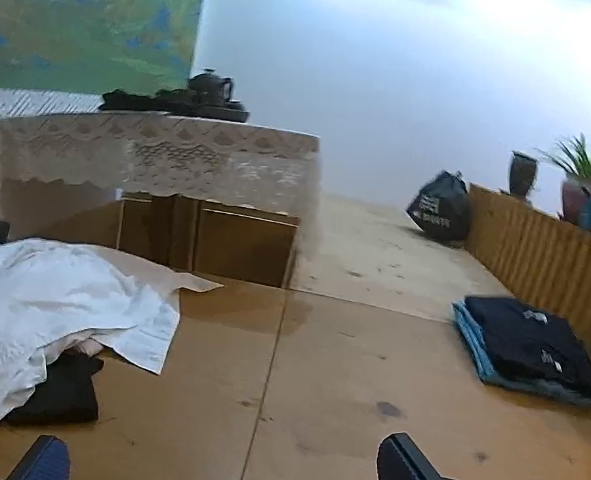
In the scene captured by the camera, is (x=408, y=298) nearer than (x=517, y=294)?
Yes

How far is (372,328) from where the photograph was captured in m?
0.700

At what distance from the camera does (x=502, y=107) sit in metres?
1.900

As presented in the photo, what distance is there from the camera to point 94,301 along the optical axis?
1.583 feet

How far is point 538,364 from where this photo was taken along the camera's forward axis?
59.6 centimetres

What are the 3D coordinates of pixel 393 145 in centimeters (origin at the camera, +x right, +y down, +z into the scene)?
(51.9, -50.0, 203.3)

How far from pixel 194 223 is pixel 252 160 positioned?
17.62 inches

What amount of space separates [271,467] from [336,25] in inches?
82.54

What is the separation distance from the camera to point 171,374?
0.454 meters

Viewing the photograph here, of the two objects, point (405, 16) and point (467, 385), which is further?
point (405, 16)

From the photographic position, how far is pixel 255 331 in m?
0.605

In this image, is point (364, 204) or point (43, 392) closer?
point (43, 392)

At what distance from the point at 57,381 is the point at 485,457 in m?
0.520

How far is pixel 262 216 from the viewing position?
148.0 cm

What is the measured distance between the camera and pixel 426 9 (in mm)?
1834

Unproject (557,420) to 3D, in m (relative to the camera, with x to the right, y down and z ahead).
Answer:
(0.449, 0.259, 0.516)

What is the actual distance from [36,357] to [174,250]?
79.9 centimetres

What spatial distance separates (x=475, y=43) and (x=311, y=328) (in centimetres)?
196.6

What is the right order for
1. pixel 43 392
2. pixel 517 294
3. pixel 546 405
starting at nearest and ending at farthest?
pixel 43 392 → pixel 546 405 → pixel 517 294

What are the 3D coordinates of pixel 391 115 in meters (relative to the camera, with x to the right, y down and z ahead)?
(0.508, -0.655, 1.999)

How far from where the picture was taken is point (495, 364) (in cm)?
60.5

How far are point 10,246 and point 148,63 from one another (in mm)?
1266

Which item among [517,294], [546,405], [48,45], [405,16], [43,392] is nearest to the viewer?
[43,392]
